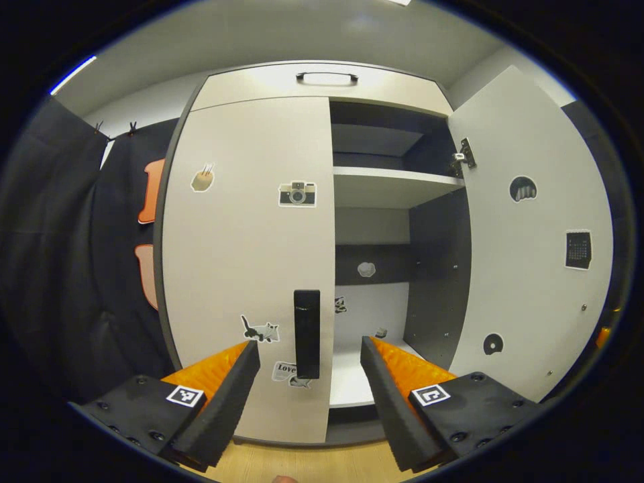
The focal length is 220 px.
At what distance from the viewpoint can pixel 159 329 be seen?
2.228 ft

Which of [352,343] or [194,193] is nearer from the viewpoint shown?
[194,193]

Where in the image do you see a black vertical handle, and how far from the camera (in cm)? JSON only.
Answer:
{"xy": [306, 333], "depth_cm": 22.9}

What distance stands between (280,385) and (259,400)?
0.064 meters

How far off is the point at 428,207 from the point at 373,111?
11.11 inches

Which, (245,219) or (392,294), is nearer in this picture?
(245,219)

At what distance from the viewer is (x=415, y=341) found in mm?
477

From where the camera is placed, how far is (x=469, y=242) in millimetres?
317

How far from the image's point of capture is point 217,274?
0.864 ft

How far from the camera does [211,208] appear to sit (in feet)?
0.878

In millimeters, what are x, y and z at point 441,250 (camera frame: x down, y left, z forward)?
(21, -263, 421)

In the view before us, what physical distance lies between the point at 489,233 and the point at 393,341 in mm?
452

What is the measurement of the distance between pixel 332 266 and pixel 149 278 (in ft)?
2.597

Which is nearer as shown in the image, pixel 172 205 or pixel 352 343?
pixel 172 205

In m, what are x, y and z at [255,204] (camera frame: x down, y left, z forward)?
(-0.056, 0.087, 0.272)

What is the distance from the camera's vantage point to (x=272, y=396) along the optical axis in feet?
0.853

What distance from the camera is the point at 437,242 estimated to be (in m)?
0.434

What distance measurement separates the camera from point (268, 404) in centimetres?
25.9
